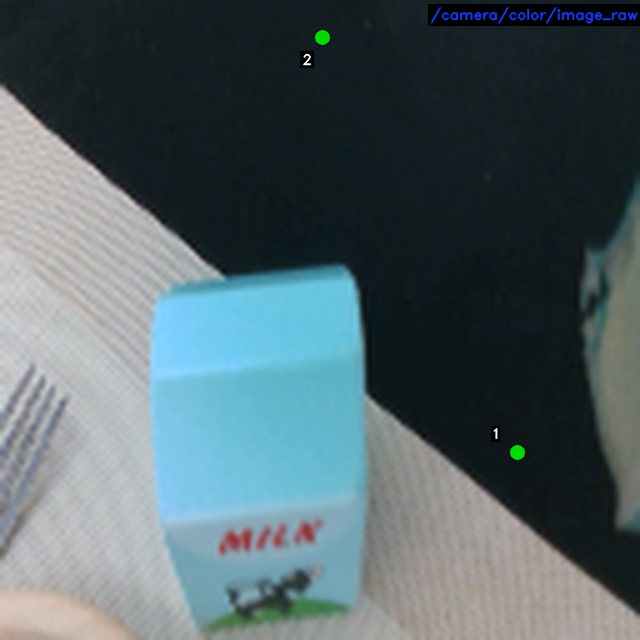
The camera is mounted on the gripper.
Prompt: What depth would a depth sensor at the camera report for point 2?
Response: ~10.5 inches

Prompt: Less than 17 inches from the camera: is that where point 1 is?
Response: Yes

